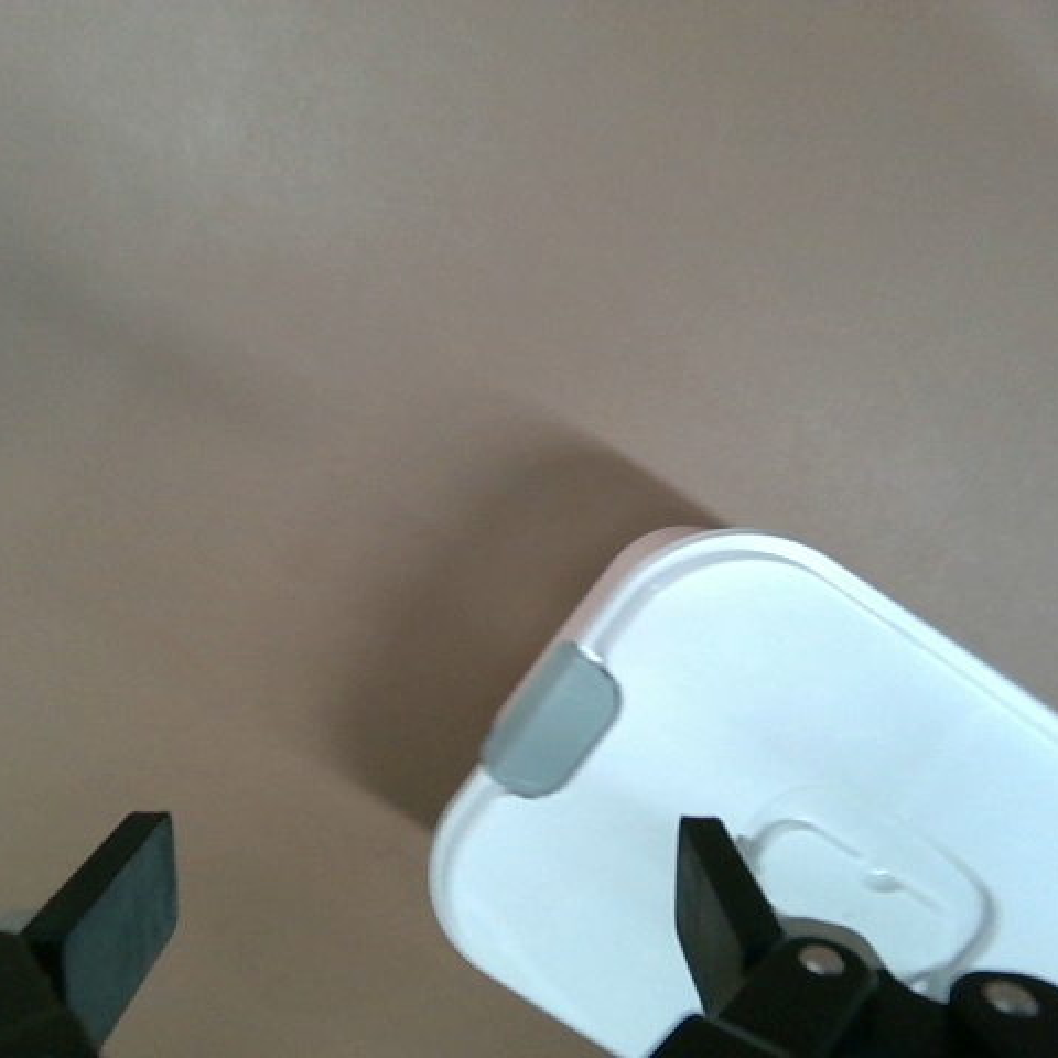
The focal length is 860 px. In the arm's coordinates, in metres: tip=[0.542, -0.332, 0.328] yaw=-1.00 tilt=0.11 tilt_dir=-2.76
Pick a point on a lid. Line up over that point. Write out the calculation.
Lid: pixel (904, 803)
Spot straight below the gripper: (472, 533)
Error right in the image ≈ 0.185 m
Error up in the image ≈ -0.091 m
Image right, in the arm's axes = (cos(yaw), sin(yaw)) = (cos(-1.00), sin(-1.00)) = (0.540, -0.841)
Image up, in the arm's axes = (-sin(yaw), cos(yaw)) = (0.841, 0.540)
Move = error right × image right + error up × image up = 0.185 × (0.540, -0.841) + (-0.091) × (0.841, 0.540) = (0.023, -0.205) m
Goal = tip + move = (0.542, -0.332) + (0.023, -0.205) = (0.565, -0.537) m
Distance to move = √(0.023² + (-0.205)²) = 0.206 m
Already lined up (within 0.02 m)? 0.206 ≥ 0.02, so no
